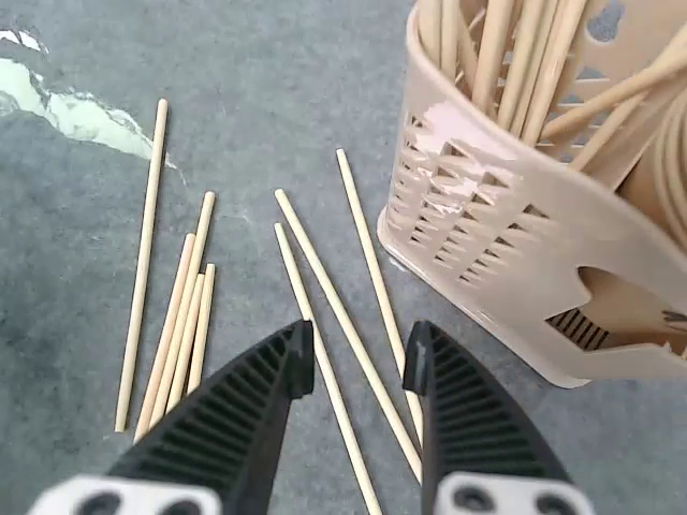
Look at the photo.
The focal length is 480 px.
How much depth separates the spot at x=184, y=449 from the spot at x=160, y=281?
Answer: About 184 millimeters.
Give me the direct distance from the beige perforated plastic basket located at x=490, y=231 to the spot at x=534, y=384.
Answer: About 121 millimeters.
How much farther from the viewer is the spot at x=543, y=317 than the beige perforated plastic basket located at x=490, y=231?
Answer: About 28 millimeters.
Estimate depth: the spot at x=366, y=38.
Answer: About 316 millimeters.
